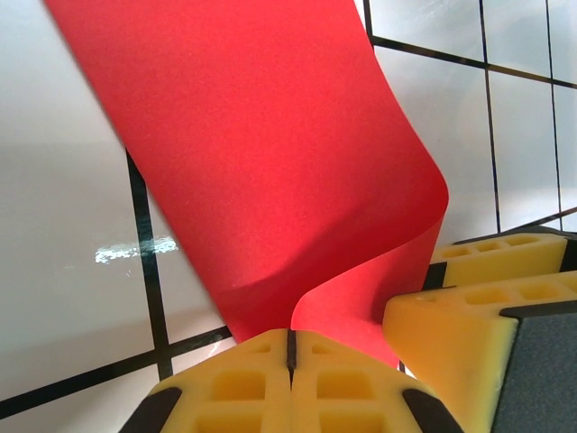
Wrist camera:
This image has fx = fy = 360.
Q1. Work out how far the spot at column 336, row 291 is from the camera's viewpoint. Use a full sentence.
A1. From the viewpoint of this photo, the spot at column 336, row 291 is 0.112 m away.

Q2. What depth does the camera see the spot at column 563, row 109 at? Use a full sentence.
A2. From the lens, the spot at column 563, row 109 is about 0.274 m away.

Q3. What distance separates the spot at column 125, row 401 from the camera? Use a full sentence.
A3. Seen from the camera, the spot at column 125, row 401 lies at a depth of 0.093 m.

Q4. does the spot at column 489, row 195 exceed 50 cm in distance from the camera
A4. No

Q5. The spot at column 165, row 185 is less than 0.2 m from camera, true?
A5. Yes

